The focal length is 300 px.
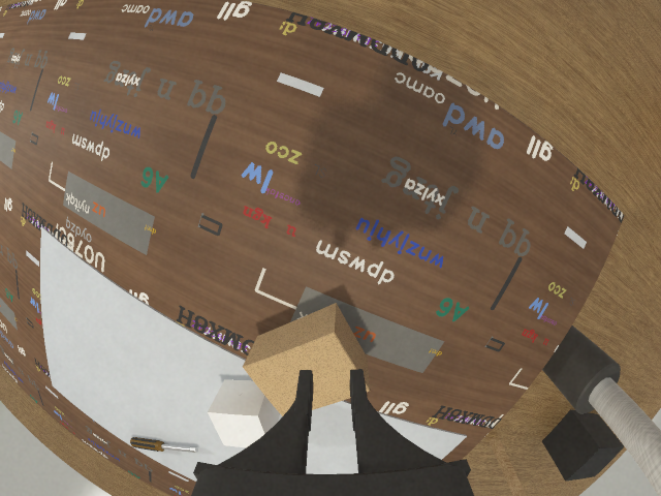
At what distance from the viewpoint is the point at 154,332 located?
0.272 meters

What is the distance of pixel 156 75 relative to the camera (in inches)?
8.18

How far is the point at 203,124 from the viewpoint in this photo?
0.721 feet

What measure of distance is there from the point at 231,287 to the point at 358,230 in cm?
12.4

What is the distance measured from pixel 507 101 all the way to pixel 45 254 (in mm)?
1479

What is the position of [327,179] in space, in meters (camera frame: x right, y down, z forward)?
(-0.002, -0.054, 0.228)

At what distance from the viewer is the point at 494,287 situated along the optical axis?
24.6cm

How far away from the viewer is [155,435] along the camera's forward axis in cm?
32.5

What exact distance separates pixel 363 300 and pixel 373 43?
21.7 cm

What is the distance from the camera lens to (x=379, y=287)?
25.0cm

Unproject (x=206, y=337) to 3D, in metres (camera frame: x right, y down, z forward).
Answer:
(-0.126, 0.090, 0.272)

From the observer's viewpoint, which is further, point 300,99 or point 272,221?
point 272,221

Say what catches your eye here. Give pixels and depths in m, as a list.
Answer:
- cube [242, 413]: 0.231 m
- box [307, 349]: 0.208 m
- screwdriver [158, 445]: 0.313 m

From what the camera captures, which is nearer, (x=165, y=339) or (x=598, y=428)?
(x=165, y=339)

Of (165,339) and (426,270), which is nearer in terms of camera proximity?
(426,270)

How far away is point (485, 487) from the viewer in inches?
65.25

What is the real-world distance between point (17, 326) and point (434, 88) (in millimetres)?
713

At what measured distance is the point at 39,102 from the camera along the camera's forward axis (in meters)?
0.210
